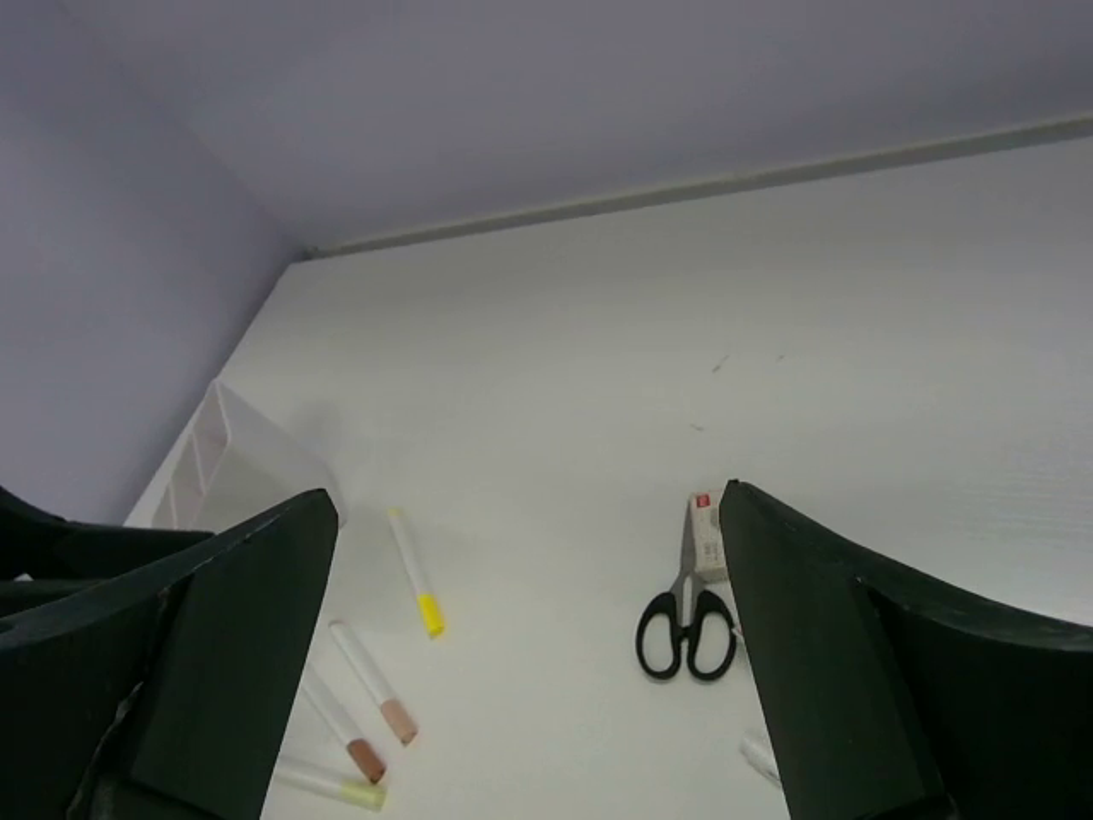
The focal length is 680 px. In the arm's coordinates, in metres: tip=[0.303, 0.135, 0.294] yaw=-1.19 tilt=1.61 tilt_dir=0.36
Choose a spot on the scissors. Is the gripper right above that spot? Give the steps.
Scissors: pixel (707, 605)
Spot straight below the gripper: (790, 784)
Gap right in the image ~ -0.023 m
Gap up in the image ~ 0.095 m
Image right, in the arm's axes = (cos(yaw), sin(yaw)) = (cos(-1.19), sin(-1.19)) = (0.372, -0.928)
Image up, in the arm's axes = (-sin(yaw), cos(yaw)) = (0.928, 0.372)
Move = gap right * image right + gap up * image up = -0.023 * (0.372, -0.928) + 0.095 * (0.928, 0.372) = (0.080, 0.057) m
Goal = tip + move = (0.303, 0.135) + (0.080, 0.057) = (0.383, 0.192) m
Distance to move = sqrt(0.080**2 + 0.057**2) = 0.098 m
Lined up (within 0.02 m)? 0.098 >= 0.02, so no
